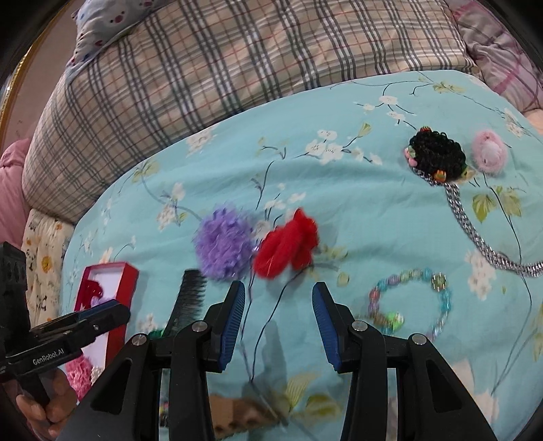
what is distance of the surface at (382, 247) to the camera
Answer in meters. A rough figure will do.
0.15 meters
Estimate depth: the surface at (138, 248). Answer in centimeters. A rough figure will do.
30 centimeters
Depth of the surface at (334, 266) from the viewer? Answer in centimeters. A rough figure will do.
16 centimeters
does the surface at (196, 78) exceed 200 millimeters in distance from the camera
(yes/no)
yes
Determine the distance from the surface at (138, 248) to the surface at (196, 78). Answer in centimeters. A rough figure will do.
32 centimeters
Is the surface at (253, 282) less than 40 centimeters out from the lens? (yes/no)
yes
